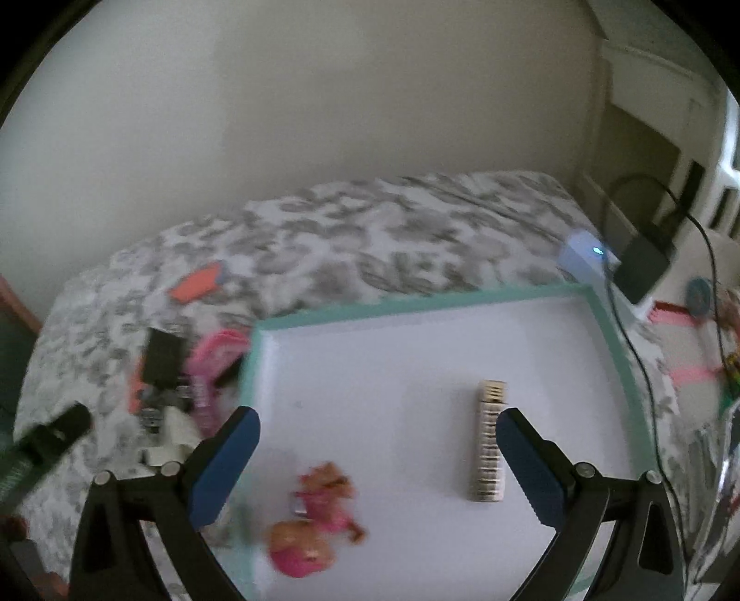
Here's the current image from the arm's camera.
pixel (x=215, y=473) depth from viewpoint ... 7 centimeters
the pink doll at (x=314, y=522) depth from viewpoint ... 14 centimeters
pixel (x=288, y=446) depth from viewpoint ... 19 centimeters
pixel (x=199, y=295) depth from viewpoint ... 29 centimeters
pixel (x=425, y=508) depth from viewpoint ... 16 centimeters
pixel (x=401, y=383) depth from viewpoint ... 21 centimeters
